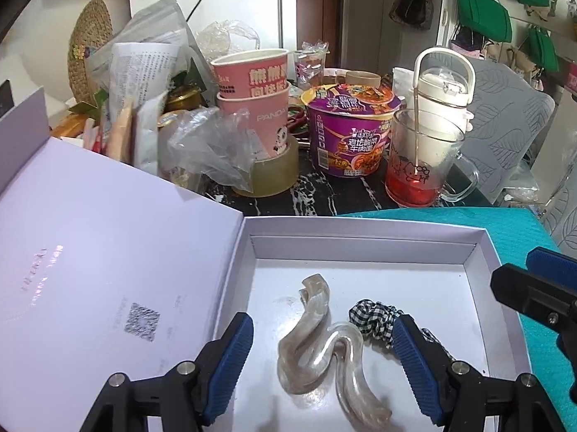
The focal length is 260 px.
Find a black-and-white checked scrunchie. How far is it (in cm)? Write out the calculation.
Location: (373, 317)
Endpoints: (366, 337), (380, 303)
Apparent size = √((380 - 366)² + (337 - 303)²) = 37 px
True size ≈ 2.8 cm
Distance = focal length × true size / apparent size = 260 × 2.8 / 37 = 19.7 cm
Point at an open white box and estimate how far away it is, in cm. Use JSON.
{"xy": [363, 228], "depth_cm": 20.7}
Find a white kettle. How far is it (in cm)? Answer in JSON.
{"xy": [446, 90], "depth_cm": 25.6}
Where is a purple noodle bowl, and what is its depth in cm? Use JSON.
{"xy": [351, 134], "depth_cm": 28.2}
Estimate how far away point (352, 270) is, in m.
0.232
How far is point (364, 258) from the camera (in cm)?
23.3
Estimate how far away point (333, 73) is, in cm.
61.4
